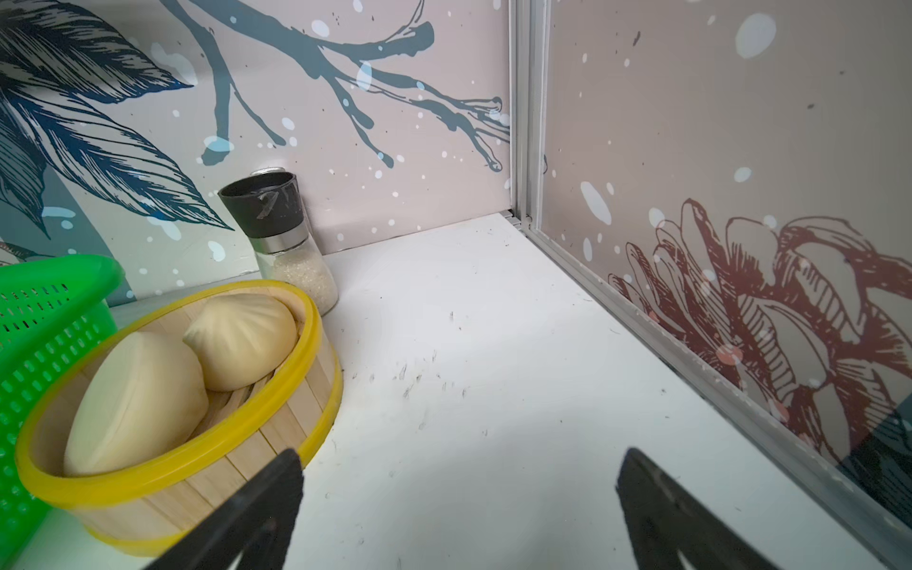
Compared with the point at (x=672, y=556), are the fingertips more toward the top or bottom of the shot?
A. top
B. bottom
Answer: A. top
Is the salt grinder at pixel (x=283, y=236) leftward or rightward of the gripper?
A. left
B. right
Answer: A. left
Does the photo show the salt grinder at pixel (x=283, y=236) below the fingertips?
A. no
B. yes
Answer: A. no
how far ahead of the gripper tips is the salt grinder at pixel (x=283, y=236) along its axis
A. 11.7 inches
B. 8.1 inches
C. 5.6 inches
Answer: B. 8.1 inches
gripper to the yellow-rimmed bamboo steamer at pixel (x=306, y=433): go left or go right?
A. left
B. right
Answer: A. left
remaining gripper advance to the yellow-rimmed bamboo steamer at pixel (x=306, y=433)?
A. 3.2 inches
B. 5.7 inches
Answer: A. 3.2 inches
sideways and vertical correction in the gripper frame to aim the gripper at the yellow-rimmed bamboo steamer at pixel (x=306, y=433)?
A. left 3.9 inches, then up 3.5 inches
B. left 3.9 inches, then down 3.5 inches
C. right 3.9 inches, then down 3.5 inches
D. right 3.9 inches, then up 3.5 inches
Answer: B. left 3.9 inches, then down 3.5 inches
